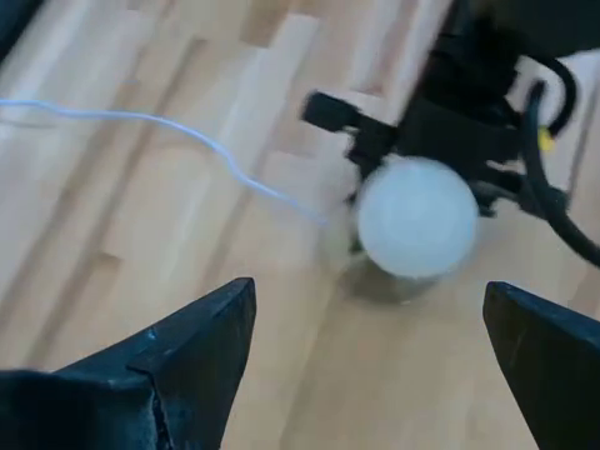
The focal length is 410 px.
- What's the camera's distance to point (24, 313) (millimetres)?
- 345 mm
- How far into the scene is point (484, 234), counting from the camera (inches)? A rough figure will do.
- 13 in
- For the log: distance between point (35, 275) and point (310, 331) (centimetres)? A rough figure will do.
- 24 cm
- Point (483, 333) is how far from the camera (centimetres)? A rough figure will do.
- 30 cm
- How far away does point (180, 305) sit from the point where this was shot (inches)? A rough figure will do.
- 13 in
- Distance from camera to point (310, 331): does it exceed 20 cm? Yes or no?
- yes
